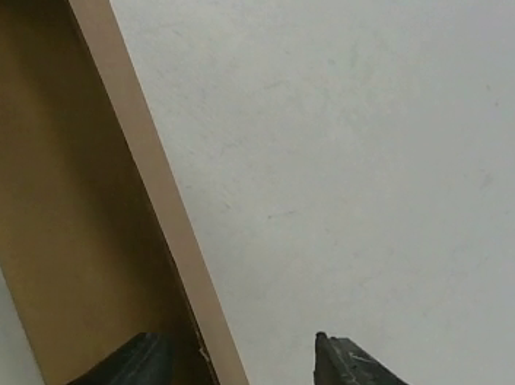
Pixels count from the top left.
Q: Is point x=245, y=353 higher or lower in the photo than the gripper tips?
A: lower
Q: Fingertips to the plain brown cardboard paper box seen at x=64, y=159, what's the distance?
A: 83 mm
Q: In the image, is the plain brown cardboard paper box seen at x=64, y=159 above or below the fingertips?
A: above
